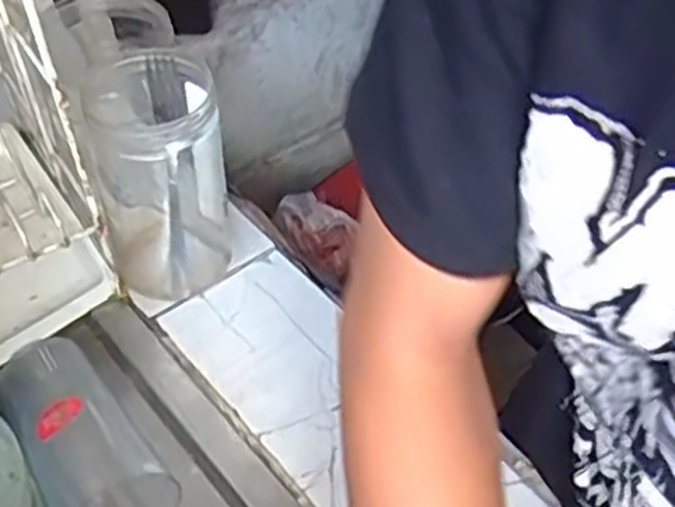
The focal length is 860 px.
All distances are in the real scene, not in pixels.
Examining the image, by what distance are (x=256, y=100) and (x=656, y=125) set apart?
81.0 centimetres

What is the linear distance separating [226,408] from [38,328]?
0.137 meters

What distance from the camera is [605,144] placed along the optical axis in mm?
259

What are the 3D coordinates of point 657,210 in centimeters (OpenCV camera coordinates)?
(9.5, -1.3, 26.1)

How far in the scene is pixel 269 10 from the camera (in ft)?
3.096

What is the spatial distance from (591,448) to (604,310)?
0.172 meters

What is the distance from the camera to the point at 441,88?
0.289 metres

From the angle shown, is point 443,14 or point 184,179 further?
point 184,179

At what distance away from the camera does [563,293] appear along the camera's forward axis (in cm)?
32.0

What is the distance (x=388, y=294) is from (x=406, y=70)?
94mm

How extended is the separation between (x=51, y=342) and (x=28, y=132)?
27.4cm

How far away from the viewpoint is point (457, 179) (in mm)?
303

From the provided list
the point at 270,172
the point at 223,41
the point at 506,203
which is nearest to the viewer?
the point at 506,203

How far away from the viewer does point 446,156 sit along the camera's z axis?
0.981ft

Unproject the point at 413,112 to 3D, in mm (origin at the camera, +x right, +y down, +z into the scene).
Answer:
(27, -49, 303)

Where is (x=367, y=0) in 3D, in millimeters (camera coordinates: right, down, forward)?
(36, -299, 1017)

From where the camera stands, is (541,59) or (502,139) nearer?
(541,59)

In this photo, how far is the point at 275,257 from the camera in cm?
68.9

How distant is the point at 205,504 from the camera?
0.548 metres

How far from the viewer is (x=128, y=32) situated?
772mm

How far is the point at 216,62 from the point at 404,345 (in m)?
0.662

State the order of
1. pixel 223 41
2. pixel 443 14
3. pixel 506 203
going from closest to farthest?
pixel 443 14 → pixel 506 203 → pixel 223 41

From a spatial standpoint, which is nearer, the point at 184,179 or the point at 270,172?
the point at 184,179
